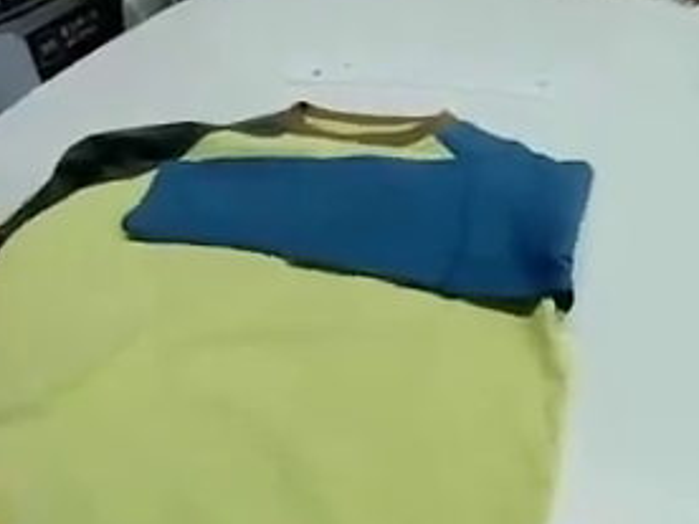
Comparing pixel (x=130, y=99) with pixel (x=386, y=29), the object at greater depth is pixel (x=386, y=29).
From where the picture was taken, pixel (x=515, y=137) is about 40 cm away.
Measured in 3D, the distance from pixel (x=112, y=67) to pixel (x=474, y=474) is 73 cm.
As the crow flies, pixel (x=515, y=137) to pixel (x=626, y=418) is 25 cm.
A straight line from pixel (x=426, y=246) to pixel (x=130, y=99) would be 43 cm long.
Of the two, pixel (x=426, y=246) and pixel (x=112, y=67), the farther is pixel (x=112, y=67).
